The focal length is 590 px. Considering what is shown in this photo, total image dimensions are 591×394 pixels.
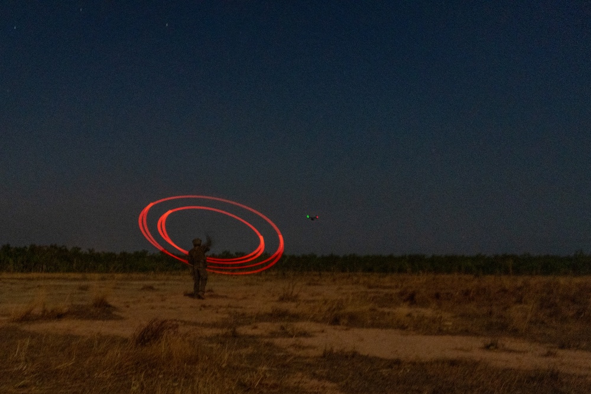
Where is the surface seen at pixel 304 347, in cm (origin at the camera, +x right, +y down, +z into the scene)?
(17, 286, 1134)

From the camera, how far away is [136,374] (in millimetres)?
8438

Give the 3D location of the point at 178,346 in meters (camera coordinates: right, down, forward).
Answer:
(-1.85, 2.35, 9.36)

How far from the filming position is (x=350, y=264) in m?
58.9

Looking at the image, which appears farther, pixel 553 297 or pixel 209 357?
pixel 553 297

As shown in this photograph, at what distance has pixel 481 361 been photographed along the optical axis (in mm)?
10188

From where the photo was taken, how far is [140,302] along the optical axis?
20.4 meters

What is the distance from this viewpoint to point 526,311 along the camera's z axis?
18.2m

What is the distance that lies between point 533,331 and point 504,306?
5.46 metres

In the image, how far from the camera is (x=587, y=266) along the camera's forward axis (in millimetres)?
59125

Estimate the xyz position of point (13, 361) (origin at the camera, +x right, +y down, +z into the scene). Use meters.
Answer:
(-4.35, 2.54, 9.16)

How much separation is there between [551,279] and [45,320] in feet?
94.3

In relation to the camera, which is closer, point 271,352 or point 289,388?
point 289,388

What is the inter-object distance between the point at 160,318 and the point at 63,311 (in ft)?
7.87

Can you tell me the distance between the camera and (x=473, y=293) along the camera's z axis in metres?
22.8

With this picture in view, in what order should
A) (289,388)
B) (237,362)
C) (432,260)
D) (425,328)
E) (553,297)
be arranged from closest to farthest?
(289,388) < (237,362) < (425,328) < (553,297) < (432,260)

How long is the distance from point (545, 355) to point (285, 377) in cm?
547

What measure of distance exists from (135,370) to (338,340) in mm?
4920

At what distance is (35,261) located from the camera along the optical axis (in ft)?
158

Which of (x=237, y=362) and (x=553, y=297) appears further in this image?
(x=553, y=297)

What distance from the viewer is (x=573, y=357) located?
11.0 metres

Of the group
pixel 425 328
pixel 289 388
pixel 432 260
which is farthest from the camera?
pixel 432 260

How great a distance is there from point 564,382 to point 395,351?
322 cm
